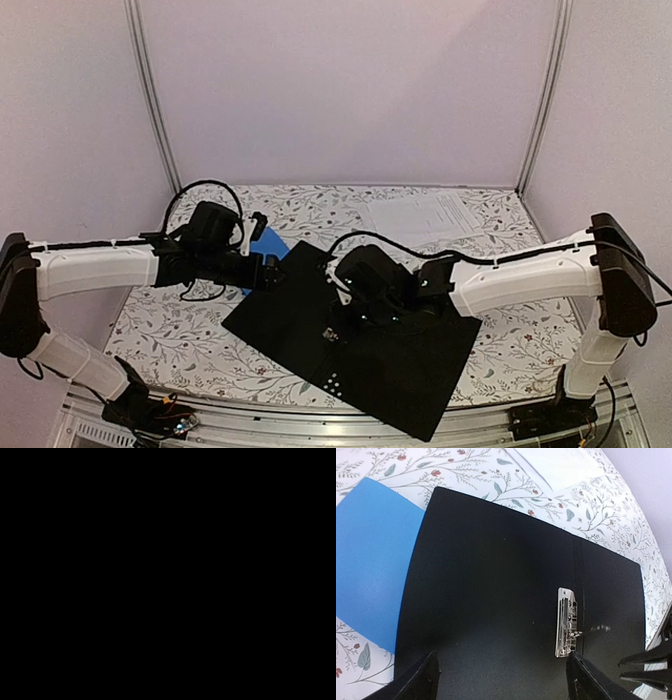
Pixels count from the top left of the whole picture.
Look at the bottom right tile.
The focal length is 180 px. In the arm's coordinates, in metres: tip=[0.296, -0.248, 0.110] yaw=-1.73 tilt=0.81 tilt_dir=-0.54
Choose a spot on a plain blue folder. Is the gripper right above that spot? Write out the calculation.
Plain blue folder: pixel (373, 553)
Going straight down, the gripper lands at: (469, 643)
Error right in the image ~ -0.119 m
Error up in the image ~ 0.089 m
Image right, in the arm's axes = (cos(yaw), sin(yaw)) = (cos(-1.73), sin(-1.73)) = (-0.159, -0.987)
Image up, in the arm's axes = (-sin(yaw), cos(yaw)) = (0.987, -0.159)
Move = error right * image right + error up * image up = -0.119 * (-0.159, -0.987) + 0.089 * (0.987, -0.159) = (0.107, 0.103) m
Target = tip + move = (0.296, -0.248) + (0.107, 0.103) = (0.403, -0.145) m
Length of the move = sqrt(0.107**2 + 0.103**2) = 0.149 m
Lined up (within 0.02 m)? 0.149 >= 0.02, so no
